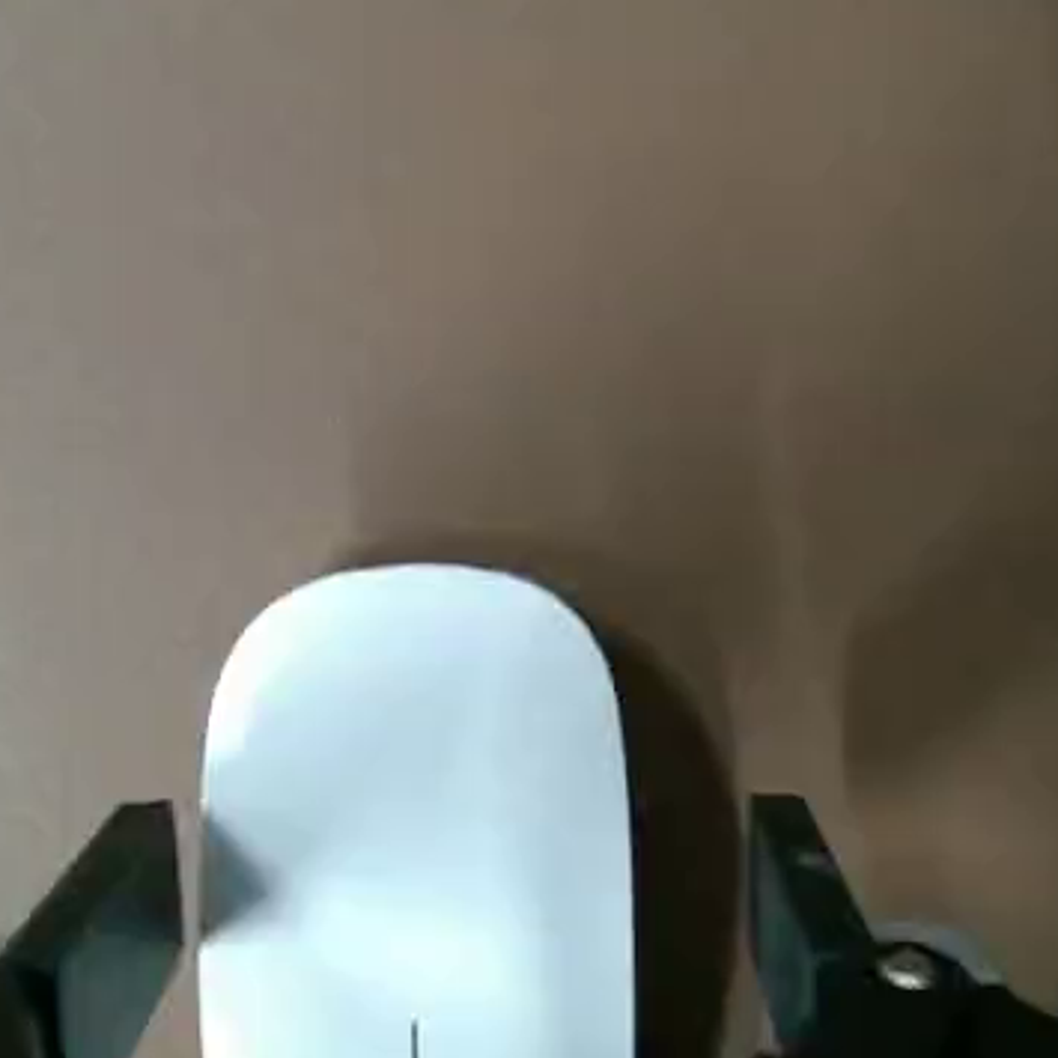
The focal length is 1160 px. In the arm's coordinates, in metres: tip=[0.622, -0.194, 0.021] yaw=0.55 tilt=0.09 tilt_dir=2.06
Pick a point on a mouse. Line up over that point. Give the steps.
Mouse: pixel (415, 791)
Spot straight below the gripper: (471, 826)
Error right in the picture ≈ -0.007 m
Error up in the picture ≈ 0.007 m
Picture right, in the arm's axes = (cos(yaw), sin(yaw)) = (cos(0.55), sin(0.55)) = (0.853, 0.523)
Picture up, in the arm's axes = (-sin(yaw), cos(yaw)) = (-0.523, 0.853)
Move = error right × picture right + error up × picture up = -0.007 × (0.853, 0.523) + 0.007 × (-0.523, 0.853) = (-0.010, 0.002) m
Target = tip + move = (0.622, -0.194) + (-0.010, 0.002) = (0.612, -0.192) m
Length of the move = √((-0.010)² + 0.002²) = 0.010 m
Lined up to begin with (within 0.02 m)? 0.010 < 0.02, so yes
